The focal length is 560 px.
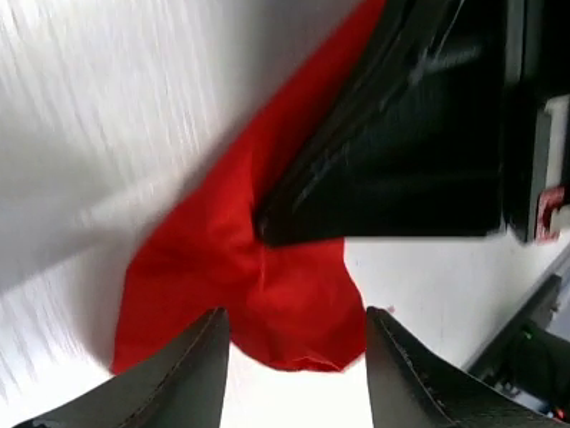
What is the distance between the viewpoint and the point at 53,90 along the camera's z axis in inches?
5.67

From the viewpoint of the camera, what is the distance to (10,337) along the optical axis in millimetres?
158

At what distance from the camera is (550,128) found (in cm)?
15.1

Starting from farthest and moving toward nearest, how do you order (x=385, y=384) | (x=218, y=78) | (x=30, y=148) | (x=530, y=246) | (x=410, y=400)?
(x=530, y=246), (x=218, y=78), (x=30, y=148), (x=385, y=384), (x=410, y=400)

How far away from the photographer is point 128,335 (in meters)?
0.181

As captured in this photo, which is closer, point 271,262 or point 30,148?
point 30,148

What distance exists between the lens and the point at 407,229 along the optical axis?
0.614 feet

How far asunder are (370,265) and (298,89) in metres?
0.130

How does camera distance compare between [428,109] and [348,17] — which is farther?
[348,17]

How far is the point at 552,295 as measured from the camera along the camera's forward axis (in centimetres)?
58.0

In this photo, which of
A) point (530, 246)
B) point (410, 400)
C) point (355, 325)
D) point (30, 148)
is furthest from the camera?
point (530, 246)

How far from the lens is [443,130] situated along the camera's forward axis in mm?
169

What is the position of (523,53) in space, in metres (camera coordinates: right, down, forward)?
(0.060, -0.041, 0.147)

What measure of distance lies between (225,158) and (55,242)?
2.26 inches

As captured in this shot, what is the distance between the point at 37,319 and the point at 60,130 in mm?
55

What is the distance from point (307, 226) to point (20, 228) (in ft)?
0.286

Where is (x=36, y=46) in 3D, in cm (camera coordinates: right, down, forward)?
(-5.9, -4.0, 13.8)

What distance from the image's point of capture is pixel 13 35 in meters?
0.134

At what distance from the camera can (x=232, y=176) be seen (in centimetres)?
18.1

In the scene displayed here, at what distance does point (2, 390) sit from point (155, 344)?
4.5 cm

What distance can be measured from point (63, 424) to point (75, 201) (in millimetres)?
95

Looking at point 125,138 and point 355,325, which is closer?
point 125,138

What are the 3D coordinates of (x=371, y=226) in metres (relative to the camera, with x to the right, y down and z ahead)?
(0.027, 0.004, 0.189)
